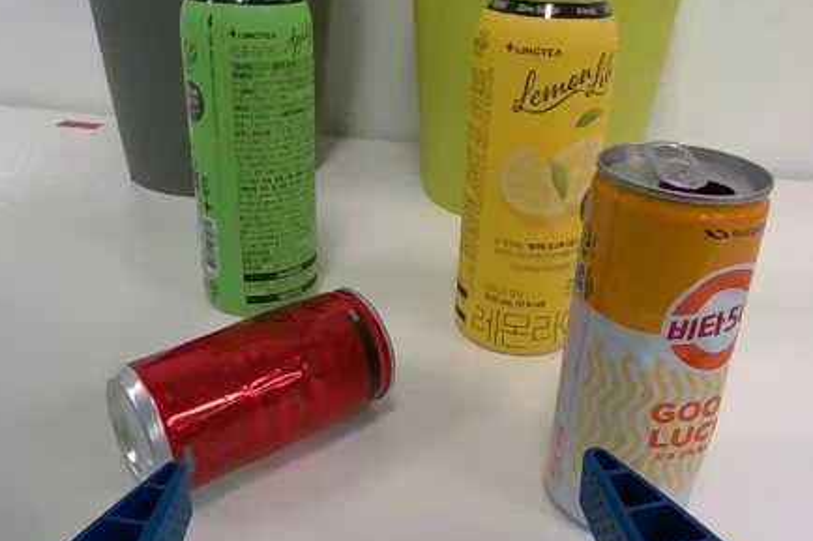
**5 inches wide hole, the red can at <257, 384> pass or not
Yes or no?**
Yes.

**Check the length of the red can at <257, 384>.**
4.3 inches end to end.

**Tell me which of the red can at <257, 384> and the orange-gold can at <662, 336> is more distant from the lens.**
The red can, by depth.

